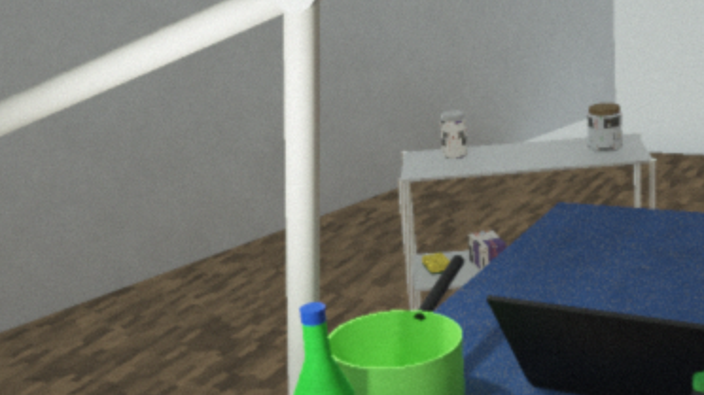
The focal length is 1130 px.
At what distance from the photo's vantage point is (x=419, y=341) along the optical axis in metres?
1.737

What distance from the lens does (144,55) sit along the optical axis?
1.360m

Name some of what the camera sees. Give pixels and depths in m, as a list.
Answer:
- pot (409, 388): 1.557 m
- laptop (650, 358): 1.489 m

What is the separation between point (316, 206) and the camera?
4.512 feet

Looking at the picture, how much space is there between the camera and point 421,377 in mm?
1556

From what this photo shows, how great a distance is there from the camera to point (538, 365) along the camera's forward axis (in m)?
1.635

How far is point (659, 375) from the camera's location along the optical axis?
1514 millimetres

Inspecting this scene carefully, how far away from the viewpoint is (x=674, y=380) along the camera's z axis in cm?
151.0
